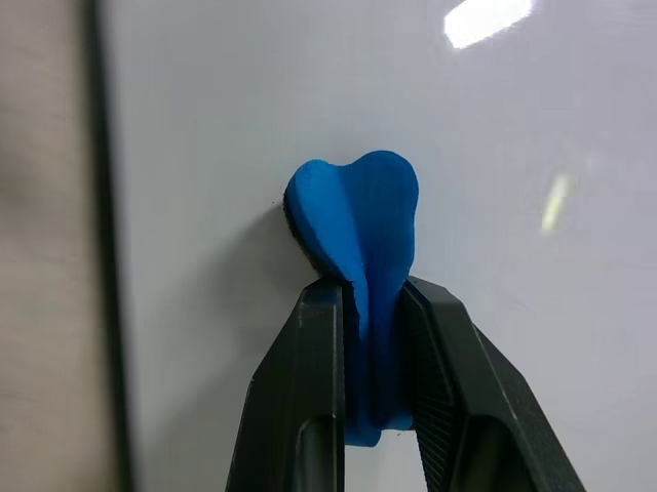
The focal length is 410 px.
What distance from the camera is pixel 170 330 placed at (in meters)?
0.103

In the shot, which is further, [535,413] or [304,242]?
[304,242]

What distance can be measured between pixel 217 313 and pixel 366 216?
45 mm

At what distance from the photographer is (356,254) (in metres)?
0.092

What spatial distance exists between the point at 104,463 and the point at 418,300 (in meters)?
0.092

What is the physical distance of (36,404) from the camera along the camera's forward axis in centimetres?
9.5

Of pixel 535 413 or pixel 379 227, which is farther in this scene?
pixel 379 227

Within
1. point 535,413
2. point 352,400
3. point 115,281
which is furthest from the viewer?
point 115,281

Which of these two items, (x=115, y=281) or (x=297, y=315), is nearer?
(x=297, y=315)

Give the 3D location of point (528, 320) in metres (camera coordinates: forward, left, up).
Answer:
(0.112, -0.057, -0.021)

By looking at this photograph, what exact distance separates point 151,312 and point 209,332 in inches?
0.63

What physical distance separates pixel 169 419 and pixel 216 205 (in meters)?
0.057

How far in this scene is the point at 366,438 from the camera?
0.084 meters

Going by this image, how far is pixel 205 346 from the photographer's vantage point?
10.4cm

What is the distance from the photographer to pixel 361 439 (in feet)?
0.276

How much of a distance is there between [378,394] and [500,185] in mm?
68

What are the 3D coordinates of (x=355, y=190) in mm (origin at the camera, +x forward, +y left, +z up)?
(98, -8, 13)

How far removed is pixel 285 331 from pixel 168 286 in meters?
0.047

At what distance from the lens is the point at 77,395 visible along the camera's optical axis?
0.338 feet

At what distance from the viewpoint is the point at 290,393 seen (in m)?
0.062

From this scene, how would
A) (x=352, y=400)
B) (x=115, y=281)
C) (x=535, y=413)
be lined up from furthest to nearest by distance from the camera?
(x=115, y=281) > (x=352, y=400) > (x=535, y=413)

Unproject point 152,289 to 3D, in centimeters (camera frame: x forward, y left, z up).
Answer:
(10.3, 4.4, -1.1)

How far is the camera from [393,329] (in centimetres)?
8.5
